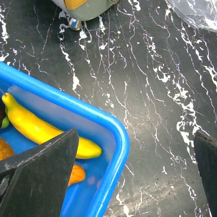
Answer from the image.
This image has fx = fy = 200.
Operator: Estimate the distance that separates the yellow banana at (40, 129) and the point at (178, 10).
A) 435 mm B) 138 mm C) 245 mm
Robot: A
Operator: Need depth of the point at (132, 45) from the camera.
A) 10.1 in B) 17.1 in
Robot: B
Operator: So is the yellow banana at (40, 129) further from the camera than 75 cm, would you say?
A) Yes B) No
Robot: B
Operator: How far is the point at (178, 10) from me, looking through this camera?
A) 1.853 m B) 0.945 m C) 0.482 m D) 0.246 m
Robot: C
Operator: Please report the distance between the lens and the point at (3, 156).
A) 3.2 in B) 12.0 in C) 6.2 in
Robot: B
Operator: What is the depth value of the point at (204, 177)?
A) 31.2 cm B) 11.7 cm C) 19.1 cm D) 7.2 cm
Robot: B
